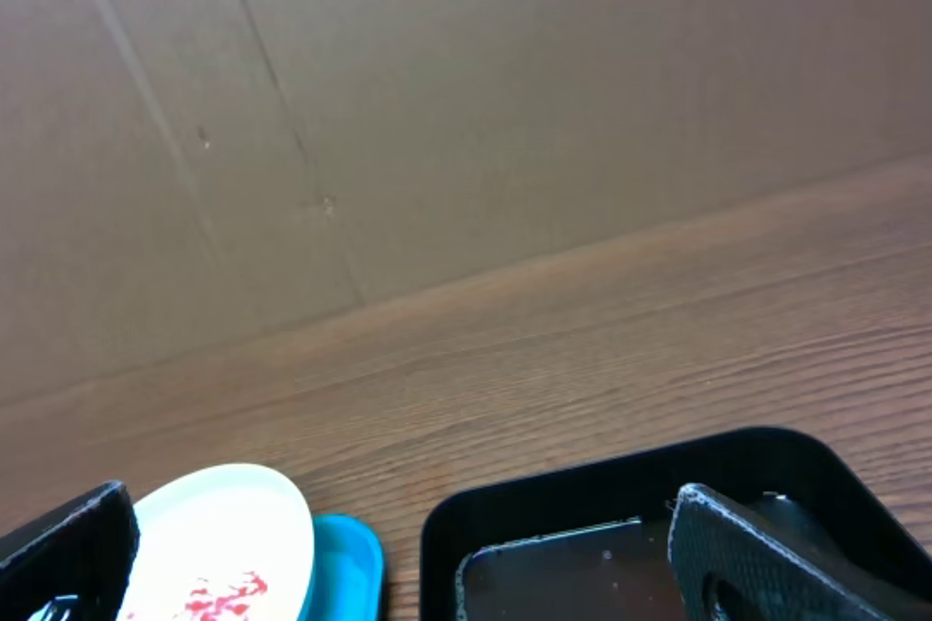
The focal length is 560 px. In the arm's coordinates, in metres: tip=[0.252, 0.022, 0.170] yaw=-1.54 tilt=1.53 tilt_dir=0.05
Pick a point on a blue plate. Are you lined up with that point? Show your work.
Blue plate: at (351, 573)
Spot straight below the gripper: below the picture
Offset right in the picture: about -0.094 m
Offset up in the picture: about 0.144 m
Picture right, in the arm's axes = (cos(yaw), sin(yaw)) = (cos(-1.54), sin(-1.54)) = (0.031, -1.000)
Picture up, in the arm's axes = (-sin(yaw), cos(yaw)) = (1.000, 0.031)
Move = offset right * picture right + offset up * picture up = -0.094 * (0.031, -1.000) + 0.144 * (1.000, 0.031) = (0.141, 0.098) m
Goal = tip + move = (0.252, 0.022) + (0.141, 0.098) = (0.393, 0.120) m
Distance to move = sqrt(0.141^2 + 0.098^2) = 0.172 m
Lined up (within 0.02 m)? 0.172 >= 0.02, so no
